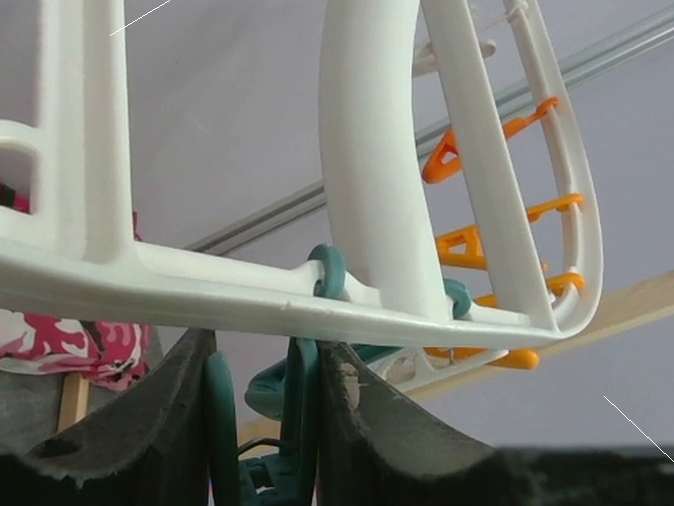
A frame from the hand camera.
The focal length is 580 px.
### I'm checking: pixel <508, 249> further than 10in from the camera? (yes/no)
no

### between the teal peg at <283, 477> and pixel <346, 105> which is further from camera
pixel <346, 105>

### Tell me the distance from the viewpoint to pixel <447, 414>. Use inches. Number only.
28.1

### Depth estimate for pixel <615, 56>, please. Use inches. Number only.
29.8

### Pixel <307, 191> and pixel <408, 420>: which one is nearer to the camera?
pixel <408, 420>

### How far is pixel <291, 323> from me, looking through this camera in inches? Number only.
4.3

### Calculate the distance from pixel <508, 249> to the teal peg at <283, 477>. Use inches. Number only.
4.8

